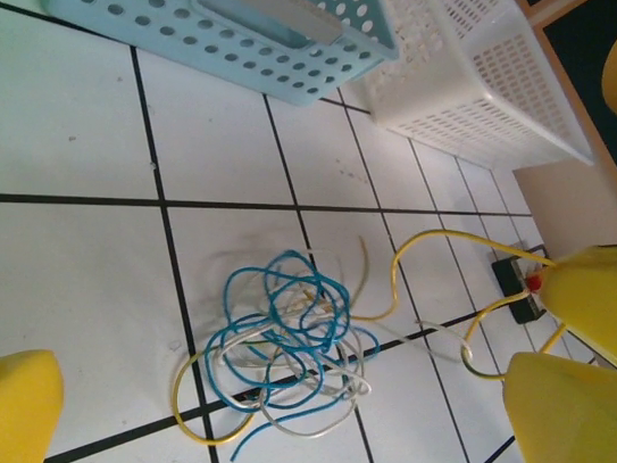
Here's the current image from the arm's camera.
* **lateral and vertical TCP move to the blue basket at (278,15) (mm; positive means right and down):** [-1, -60]
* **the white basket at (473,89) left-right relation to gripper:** right
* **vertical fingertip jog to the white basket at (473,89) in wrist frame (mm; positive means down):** -6
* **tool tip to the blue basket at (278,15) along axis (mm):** 181
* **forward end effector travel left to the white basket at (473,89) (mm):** 264
